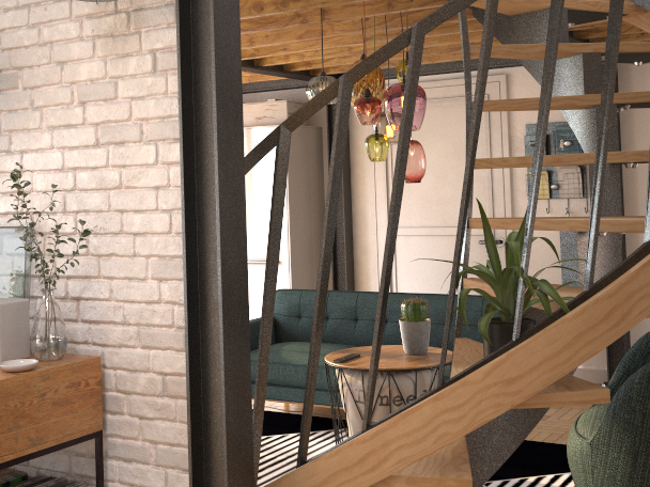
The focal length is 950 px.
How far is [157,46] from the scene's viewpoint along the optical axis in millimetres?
2881

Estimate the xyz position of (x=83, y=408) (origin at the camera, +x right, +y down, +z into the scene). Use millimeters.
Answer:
(-746, 508, 2973)

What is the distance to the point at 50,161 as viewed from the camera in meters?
3.14

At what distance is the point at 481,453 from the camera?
3164 mm

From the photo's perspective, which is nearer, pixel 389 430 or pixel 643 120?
pixel 389 430

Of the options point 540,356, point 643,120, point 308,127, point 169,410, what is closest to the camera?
point 540,356

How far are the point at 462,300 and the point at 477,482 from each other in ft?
2.44

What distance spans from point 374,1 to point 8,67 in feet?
7.39

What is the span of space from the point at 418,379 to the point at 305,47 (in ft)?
8.26

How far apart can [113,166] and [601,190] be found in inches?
58.8

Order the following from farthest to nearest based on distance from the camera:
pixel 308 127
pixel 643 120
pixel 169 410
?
1. pixel 308 127
2. pixel 643 120
3. pixel 169 410

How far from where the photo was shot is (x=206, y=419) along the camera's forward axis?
2.82 m

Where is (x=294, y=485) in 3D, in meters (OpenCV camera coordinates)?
(-0.09, 0.71, 2.86)

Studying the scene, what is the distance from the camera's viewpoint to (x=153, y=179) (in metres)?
2.92

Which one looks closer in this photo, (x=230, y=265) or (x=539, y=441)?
(x=230, y=265)

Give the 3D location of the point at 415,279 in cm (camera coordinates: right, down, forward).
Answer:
(73, 28, 771)

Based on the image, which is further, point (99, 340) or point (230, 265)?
point (99, 340)

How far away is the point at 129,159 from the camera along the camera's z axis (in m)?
2.96

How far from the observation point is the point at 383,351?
5.05 metres

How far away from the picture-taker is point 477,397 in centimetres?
267

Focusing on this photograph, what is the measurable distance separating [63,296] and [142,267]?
36 cm

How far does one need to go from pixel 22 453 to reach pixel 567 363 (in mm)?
1559

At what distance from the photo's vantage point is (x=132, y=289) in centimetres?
299
